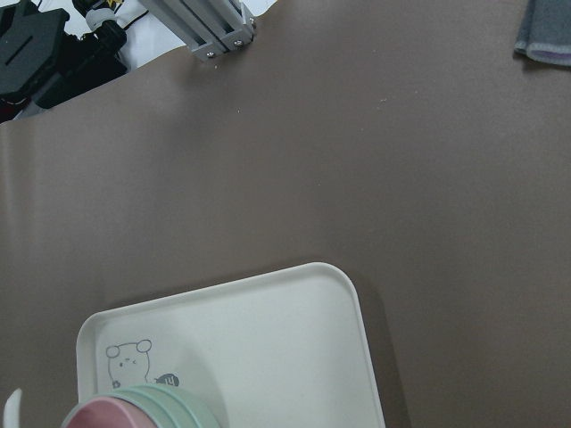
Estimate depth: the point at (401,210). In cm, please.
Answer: 34.0 centimetres, roughly.
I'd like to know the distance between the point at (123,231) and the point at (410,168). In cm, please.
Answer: 30.9 centimetres or so.
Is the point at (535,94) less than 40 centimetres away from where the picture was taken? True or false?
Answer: True
